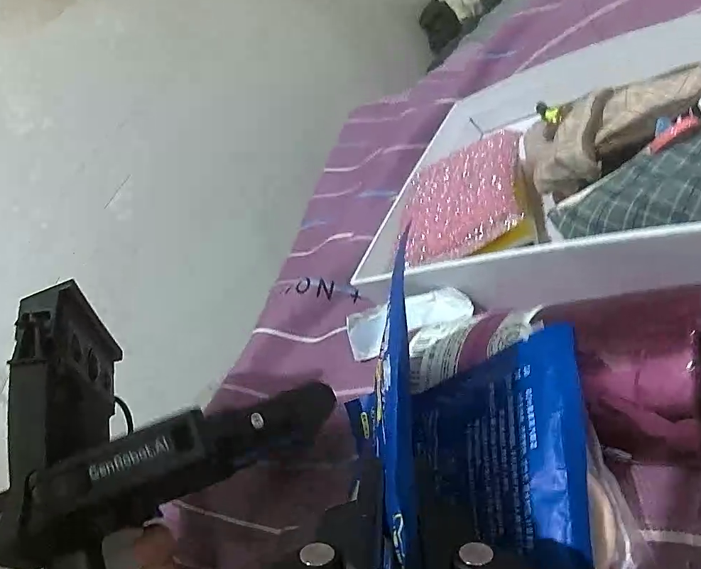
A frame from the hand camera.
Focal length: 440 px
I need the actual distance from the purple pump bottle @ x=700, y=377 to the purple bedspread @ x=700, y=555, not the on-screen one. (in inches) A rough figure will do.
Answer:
2 inches
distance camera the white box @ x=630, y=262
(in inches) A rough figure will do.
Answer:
5 inches from the camera.
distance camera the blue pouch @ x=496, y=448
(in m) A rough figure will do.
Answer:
The camera is 0.11 meters from the blue pouch @ x=496, y=448.
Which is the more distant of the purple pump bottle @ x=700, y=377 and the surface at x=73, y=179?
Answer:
Looks like the surface at x=73, y=179.
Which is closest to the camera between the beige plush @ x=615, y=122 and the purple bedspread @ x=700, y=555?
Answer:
The purple bedspread is closer to the camera.
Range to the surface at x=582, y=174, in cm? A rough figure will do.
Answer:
Close to 16 centimeters.
